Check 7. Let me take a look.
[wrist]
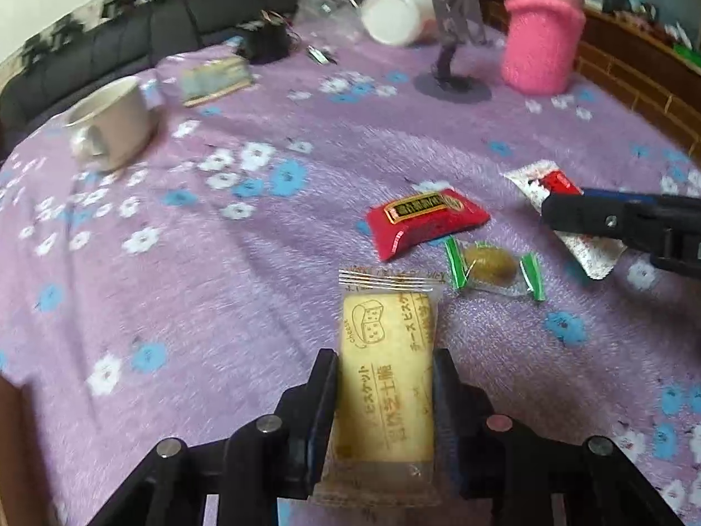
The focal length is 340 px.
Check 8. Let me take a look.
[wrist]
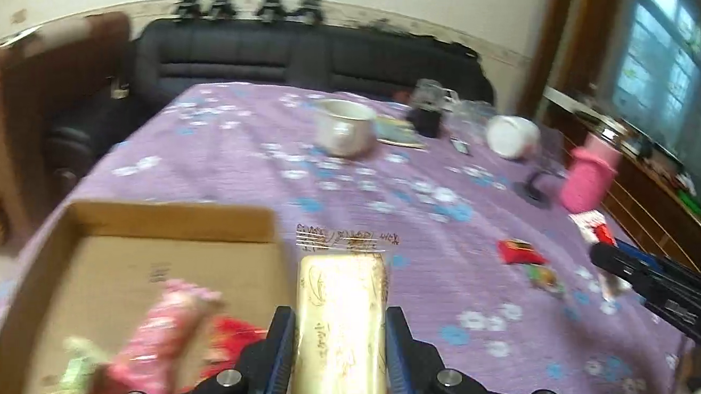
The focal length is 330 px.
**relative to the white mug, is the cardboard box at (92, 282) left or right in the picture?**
left

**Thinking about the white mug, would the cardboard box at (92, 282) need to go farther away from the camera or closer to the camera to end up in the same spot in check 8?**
farther

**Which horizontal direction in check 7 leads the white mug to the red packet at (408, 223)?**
right

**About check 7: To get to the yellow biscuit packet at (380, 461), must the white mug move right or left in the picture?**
right

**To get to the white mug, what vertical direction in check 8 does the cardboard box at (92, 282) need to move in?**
up

